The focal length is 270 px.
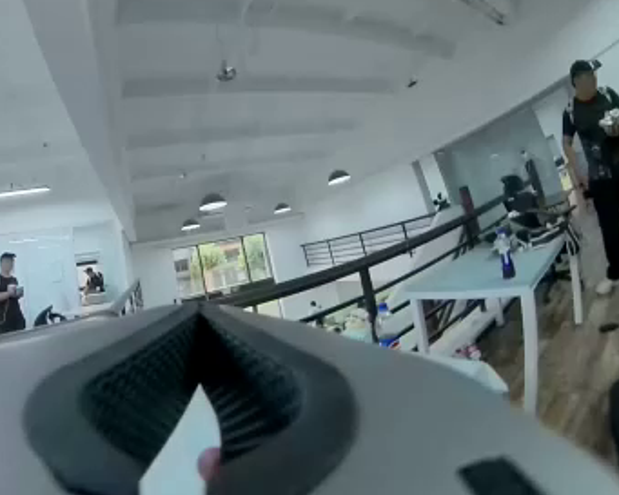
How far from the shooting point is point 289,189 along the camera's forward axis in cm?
817.9

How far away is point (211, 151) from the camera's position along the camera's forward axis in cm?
502.2

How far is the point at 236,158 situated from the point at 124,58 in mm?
3871

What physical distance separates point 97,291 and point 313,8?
6.029m

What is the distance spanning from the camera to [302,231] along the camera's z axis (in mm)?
8419

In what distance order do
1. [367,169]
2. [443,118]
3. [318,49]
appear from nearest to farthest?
[318,49] < [443,118] < [367,169]

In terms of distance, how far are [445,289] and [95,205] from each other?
574.1 centimetres

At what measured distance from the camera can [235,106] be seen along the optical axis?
391.6cm

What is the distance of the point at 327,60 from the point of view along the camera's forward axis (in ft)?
11.986

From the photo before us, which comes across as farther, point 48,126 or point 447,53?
point 447,53

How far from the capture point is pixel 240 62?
9.808 feet

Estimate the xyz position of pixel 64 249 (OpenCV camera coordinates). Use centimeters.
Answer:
(-457.9, 31.4, 395.9)

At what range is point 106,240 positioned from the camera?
457.6 centimetres

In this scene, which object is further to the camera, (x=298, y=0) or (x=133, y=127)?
(x=133, y=127)

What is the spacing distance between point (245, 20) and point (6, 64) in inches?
109.80

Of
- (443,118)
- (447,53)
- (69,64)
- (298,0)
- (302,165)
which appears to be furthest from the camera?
(302,165)

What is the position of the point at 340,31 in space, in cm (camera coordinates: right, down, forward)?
(59.1, -263.4, 291.9)

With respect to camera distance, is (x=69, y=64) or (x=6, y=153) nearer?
(x=69, y=64)

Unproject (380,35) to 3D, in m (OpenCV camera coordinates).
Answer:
(1.232, -2.857, 3.318)

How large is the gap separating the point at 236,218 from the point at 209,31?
18.557 feet

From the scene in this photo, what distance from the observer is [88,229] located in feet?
14.314

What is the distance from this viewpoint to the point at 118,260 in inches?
184.81

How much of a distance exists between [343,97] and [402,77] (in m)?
1.278
